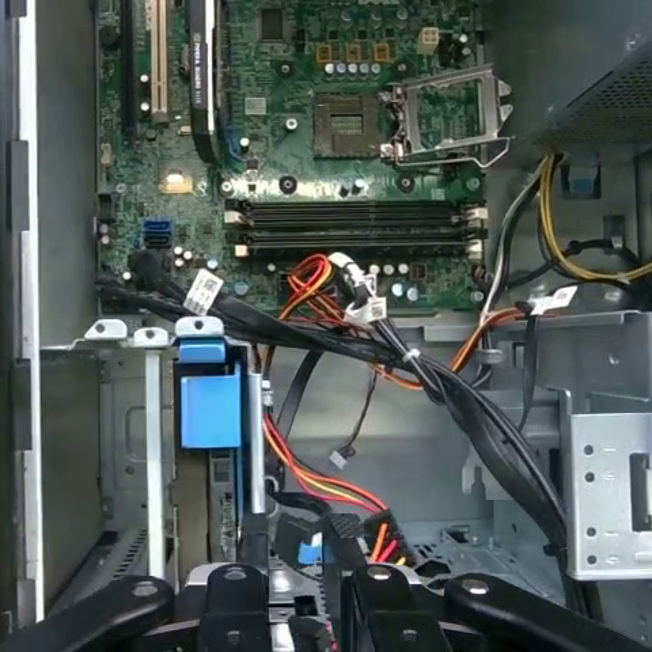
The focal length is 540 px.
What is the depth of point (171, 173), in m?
0.339
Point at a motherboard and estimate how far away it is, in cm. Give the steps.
Location: (273, 132)
Edge pixels: (99, 156), (477, 156)
Apparent size = 477 - 99 = 378 px
Actual size ≈ 23.4 cm
Distance = focal length * actual size / apparent size = 540 * 23.4 / 378 = 33.4 cm
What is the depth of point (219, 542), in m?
0.201
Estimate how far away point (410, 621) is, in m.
0.093
